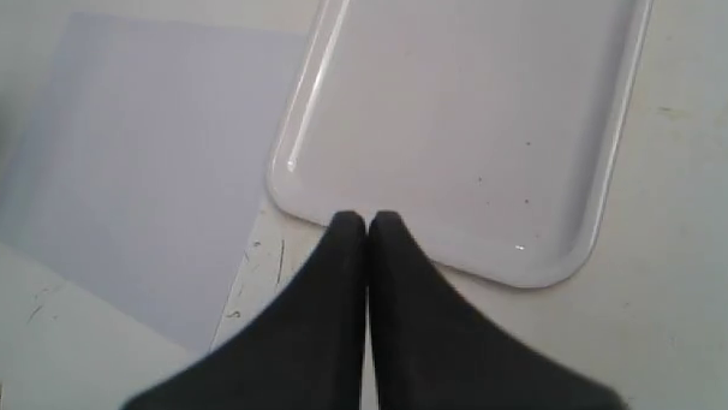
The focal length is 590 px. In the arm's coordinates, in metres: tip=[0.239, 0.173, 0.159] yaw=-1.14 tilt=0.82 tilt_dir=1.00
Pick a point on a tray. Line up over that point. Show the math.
Tray: pixel (459, 101)
Where the gripper would land: (552, 307)
Error right in the image ≈ -0.040 m
Error up in the image ≈ 0.105 m
Image right, in the arm's axes = (cos(yaw), sin(yaw)) = (cos(-1.14), sin(-1.14)) = (0.418, -0.909)
Image up, in the arm's axes = (-sin(yaw), cos(yaw)) = (0.909, 0.418)
Move = error right × image right + error up × image up = -0.040 × (0.418, -0.909) + 0.105 × (0.909, 0.418) = (0.079, 0.080) m
Target = tip + move = (0.239, 0.173) + (0.079, 0.080) = (0.318, 0.253) m
Length of the move = √(0.079² + 0.080²) = 0.112 m
Lined up to begin with (within 0.02 m)? 0.112 ≥ 0.02, so no
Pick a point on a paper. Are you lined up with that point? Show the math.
Paper: pixel (131, 191)
Where the gripper would land: (552, 307)
Error right in the image ≈ -0.290 m
Error up in the image ≈ 0.078 m
Image right, in the arm's axes = (cos(yaw), sin(yaw)) = (cos(-1.14), sin(-1.14)) = (0.418, -0.909)
Image up, in the arm's axes = (-sin(yaw), cos(yaw)) = (0.909, 0.418)
Move = error right × image right + error up × image up = -0.290 × (0.418, -0.909) + 0.078 × (0.909, 0.418) = (-0.050, 0.296) m
Target = tip + move = (0.239, 0.173) + (-0.050, 0.296) = (0.189, 0.469) m
Length of the move = √((-0.050)² + 0.296²) = 0.300 m
Lined up (within 0.02 m)? 0.300 ≥ 0.02, so no
